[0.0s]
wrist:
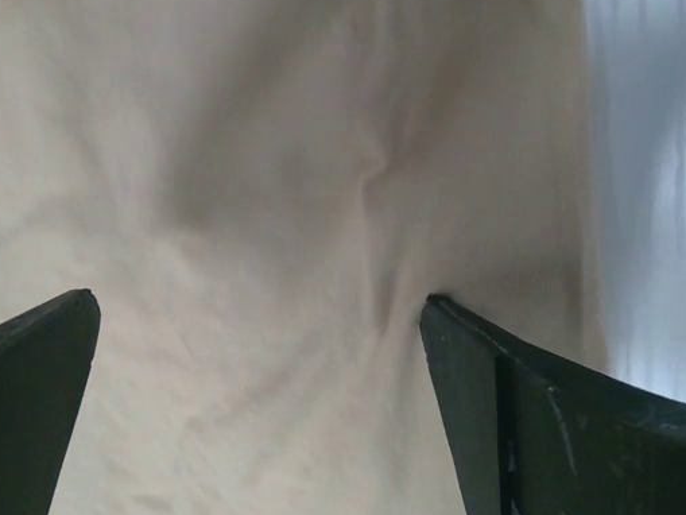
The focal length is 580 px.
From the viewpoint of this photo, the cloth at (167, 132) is 14.7 cm away.
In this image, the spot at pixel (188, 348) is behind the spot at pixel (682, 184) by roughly 6.5 cm.
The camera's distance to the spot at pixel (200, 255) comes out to 16.5 cm.
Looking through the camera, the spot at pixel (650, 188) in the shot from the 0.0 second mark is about 12.3 cm away.
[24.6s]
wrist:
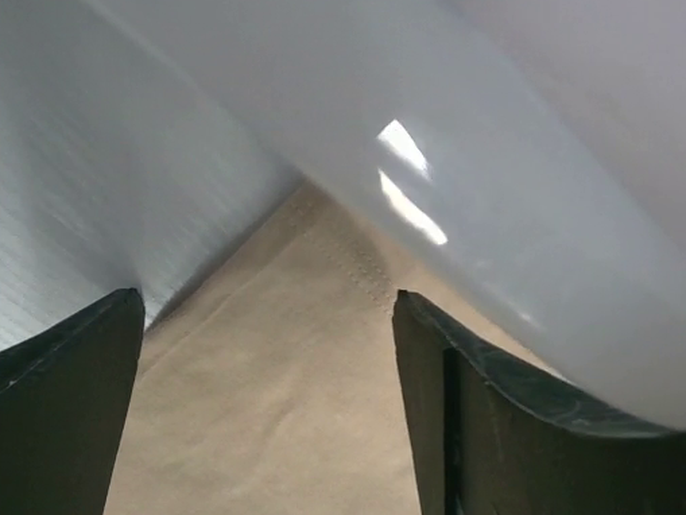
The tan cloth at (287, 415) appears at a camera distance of 17.4 cm.
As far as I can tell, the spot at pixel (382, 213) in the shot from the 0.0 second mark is 14.2 cm from the camera.
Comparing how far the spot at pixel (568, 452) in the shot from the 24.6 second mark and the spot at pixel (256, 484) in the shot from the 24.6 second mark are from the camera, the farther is the spot at pixel (256, 484) in the shot from the 24.6 second mark.
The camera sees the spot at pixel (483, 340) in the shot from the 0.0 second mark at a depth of 11.8 cm.
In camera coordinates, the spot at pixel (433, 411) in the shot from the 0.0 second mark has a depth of 17.1 cm.
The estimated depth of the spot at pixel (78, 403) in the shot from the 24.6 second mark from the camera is 10.1 cm.
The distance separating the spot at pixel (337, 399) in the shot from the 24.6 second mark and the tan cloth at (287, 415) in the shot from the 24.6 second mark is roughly 1.6 cm.
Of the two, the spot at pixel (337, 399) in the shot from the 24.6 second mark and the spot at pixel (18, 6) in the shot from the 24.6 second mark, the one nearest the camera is the spot at pixel (18, 6) in the shot from the 24.6 second mark.
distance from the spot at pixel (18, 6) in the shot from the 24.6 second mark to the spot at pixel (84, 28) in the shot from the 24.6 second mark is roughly 1.4 cm
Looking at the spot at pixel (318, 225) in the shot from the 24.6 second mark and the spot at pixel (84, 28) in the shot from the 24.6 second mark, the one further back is the spot at pixel (318, 225) in the shot from the 24.6 second mark.
